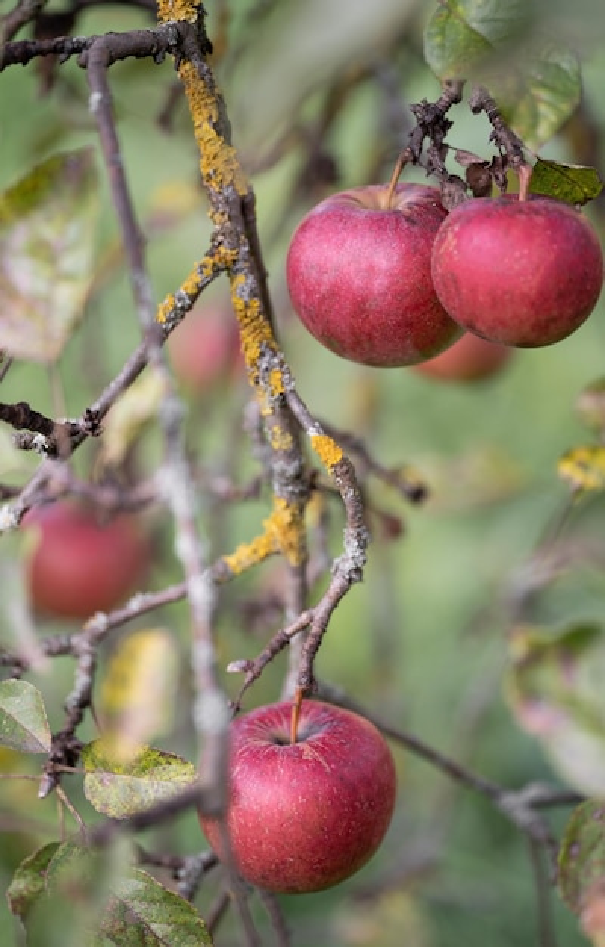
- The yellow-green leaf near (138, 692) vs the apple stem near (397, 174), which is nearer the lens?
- the apple stem
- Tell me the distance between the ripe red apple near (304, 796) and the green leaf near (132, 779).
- 6.8 cm
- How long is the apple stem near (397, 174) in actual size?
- 2.2 cm
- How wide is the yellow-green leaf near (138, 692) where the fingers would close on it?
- 3.6 cm
